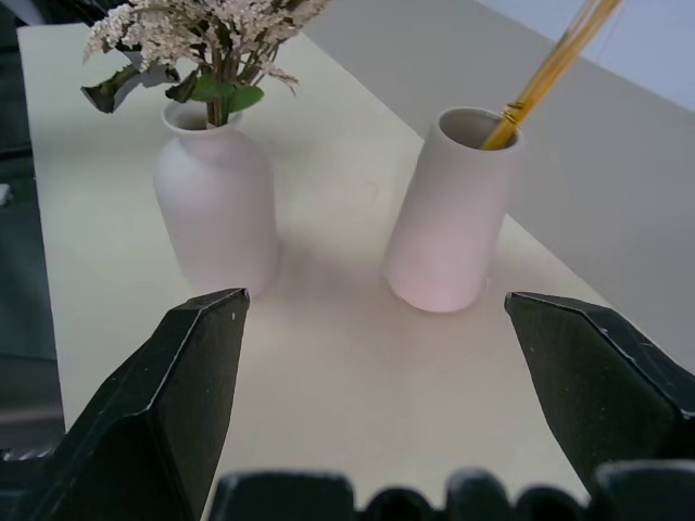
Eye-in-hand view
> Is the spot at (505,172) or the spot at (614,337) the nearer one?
The spot at (614,337), I think.
